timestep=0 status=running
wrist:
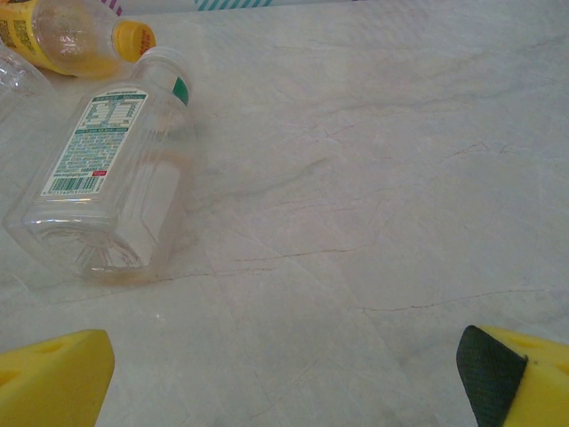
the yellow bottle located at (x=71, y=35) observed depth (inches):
11.1
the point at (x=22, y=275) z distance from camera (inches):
7.5
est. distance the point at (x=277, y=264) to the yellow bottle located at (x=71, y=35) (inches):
10.3
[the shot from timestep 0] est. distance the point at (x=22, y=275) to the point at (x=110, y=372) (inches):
5.3
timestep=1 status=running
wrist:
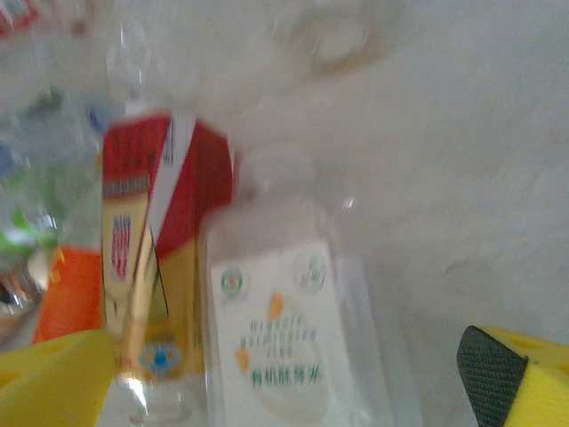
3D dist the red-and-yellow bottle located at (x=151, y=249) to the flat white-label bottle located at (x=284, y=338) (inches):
3.2
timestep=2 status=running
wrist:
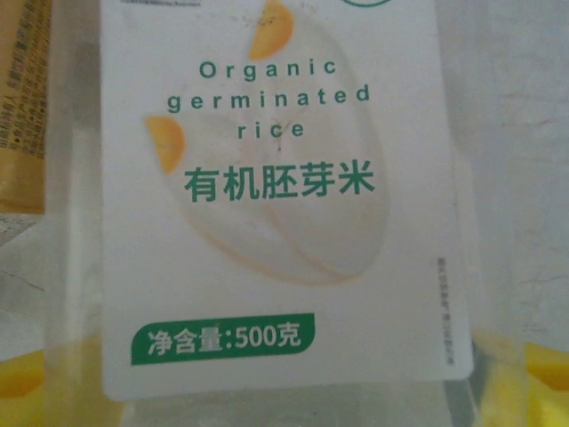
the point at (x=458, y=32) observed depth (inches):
4.6
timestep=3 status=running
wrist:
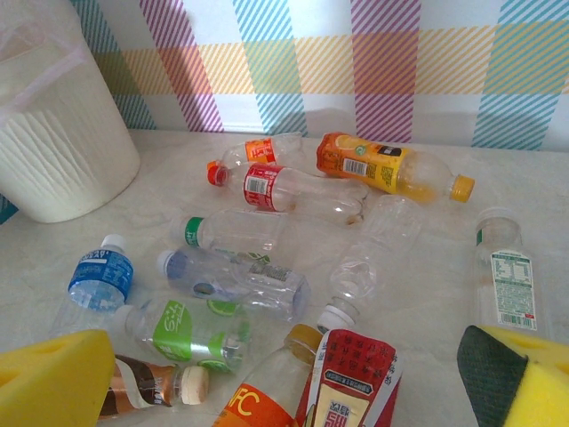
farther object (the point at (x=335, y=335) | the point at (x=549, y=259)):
point at (x=549, y=259)
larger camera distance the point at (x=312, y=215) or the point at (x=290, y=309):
point at (x=312, y=215)
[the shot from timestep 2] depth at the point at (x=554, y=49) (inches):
4.6
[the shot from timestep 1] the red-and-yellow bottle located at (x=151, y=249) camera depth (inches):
6.9
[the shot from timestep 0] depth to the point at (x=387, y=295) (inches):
6.5
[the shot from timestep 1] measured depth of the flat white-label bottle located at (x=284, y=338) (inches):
5.8
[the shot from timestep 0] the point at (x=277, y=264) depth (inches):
7.1
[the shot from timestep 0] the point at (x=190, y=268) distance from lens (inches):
7.2
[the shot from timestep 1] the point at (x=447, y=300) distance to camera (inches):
6.6
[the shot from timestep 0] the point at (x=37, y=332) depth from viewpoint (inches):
6.6
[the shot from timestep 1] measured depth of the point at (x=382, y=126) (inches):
7.7
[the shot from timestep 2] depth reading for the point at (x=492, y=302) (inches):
4.3
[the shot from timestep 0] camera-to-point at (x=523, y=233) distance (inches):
7.1
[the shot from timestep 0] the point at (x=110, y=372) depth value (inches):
3.7
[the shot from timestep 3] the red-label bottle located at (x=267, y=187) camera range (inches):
17.9
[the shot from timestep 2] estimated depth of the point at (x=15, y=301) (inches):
4.3
